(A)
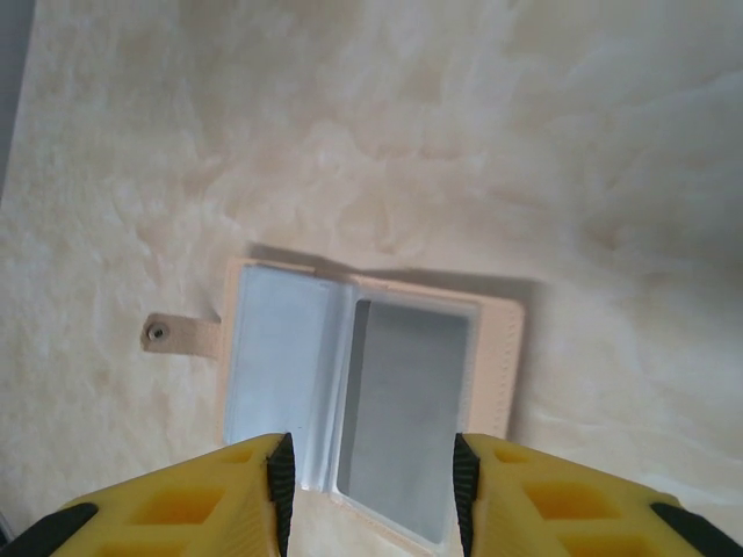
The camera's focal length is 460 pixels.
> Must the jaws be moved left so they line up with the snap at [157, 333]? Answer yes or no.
Yes.
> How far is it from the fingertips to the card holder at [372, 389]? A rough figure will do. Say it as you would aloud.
Ten centimetres.
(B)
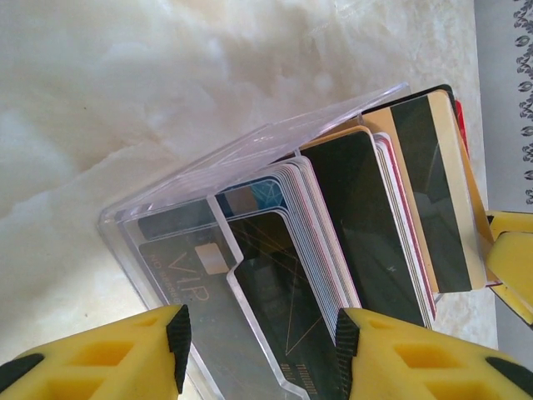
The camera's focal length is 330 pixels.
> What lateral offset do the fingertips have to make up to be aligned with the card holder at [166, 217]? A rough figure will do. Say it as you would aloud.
Three centimetres left.
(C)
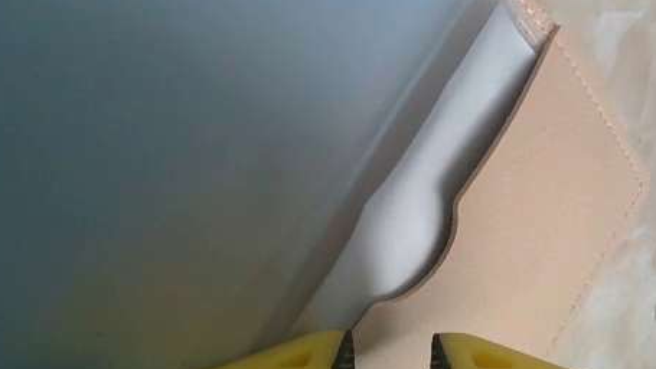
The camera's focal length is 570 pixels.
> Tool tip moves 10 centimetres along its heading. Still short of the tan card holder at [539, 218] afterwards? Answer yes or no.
No.
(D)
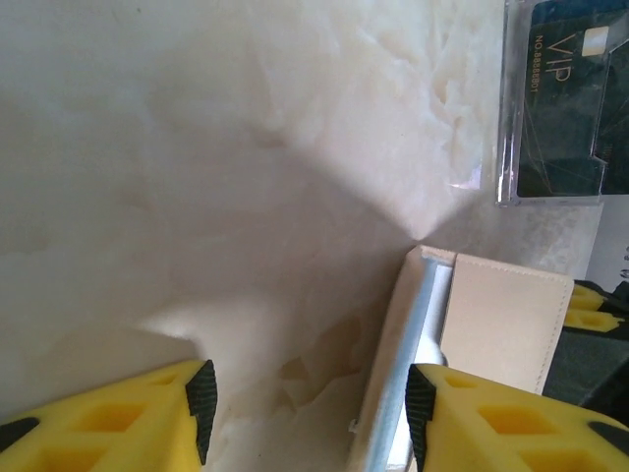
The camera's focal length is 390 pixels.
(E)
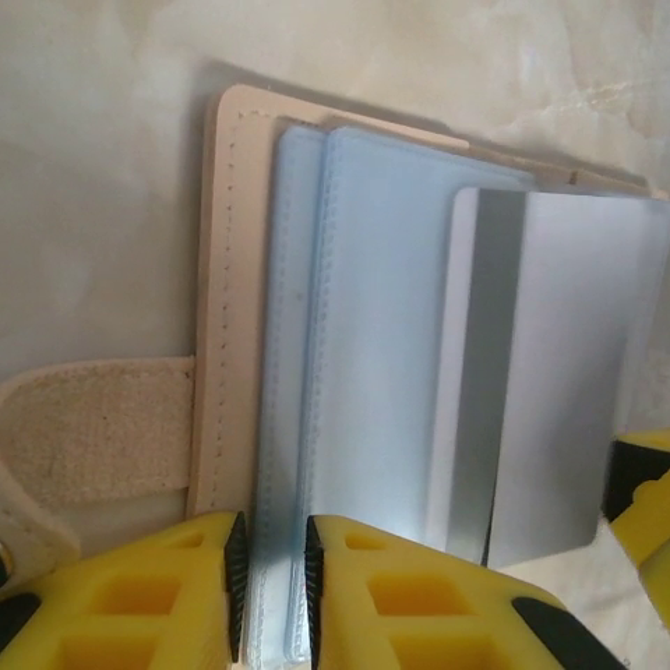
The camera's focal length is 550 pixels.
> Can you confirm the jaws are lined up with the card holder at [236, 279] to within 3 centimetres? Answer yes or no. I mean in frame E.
No.
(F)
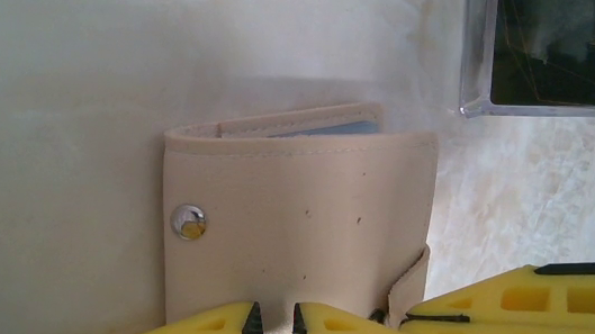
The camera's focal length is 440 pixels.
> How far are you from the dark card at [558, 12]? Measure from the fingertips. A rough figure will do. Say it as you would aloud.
Fifteen centimetres.
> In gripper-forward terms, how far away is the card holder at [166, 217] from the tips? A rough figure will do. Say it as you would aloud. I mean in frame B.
Two centimetres.
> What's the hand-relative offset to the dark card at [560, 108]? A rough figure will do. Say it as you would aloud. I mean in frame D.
Twelve centimetres right, five centimetres up, thirteen centimetres forward.
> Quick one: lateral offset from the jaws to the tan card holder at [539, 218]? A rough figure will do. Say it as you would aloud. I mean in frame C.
Three centimetres right.
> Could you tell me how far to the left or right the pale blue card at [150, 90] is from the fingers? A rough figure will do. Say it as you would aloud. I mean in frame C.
Three centimetres left.
